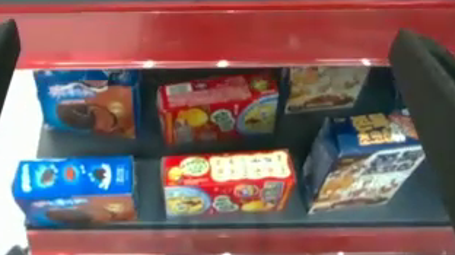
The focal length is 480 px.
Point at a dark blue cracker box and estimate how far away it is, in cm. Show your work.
Pixel: (73, 193)
Edge pixels: (14, 194), (133, 189)
Size in pixels = √((133 - 14)² + (194 - 189)²) = 119 px
True size ≈ 12.9 cm
Distance from the camera = focal length × true size / size in pixels = 480 × 12.9 / 119 = 52.0 cm
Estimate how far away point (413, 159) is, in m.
0.483
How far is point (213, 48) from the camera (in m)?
0.276
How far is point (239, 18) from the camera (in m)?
0.263
